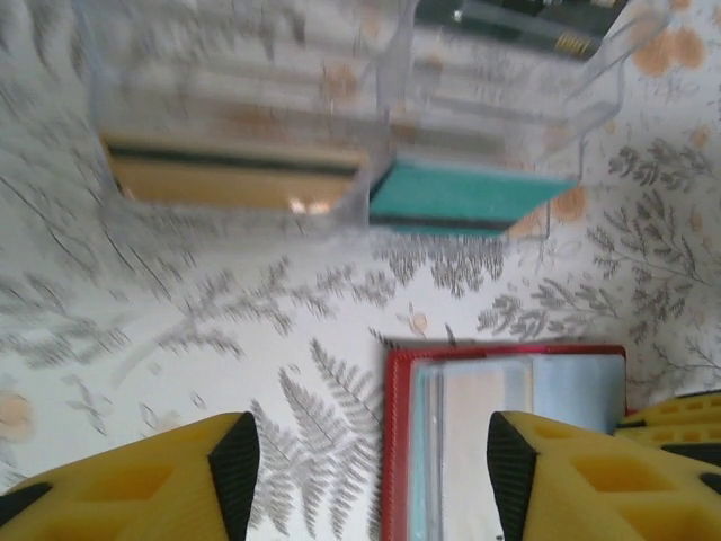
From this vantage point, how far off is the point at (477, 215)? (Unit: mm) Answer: 217 millimeters
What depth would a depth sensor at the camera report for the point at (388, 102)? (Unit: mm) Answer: 227 millimeters
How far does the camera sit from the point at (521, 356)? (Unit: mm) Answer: 237 millimeters
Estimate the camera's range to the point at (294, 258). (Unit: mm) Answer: 205 millimeters
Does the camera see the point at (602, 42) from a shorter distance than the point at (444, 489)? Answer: Yep
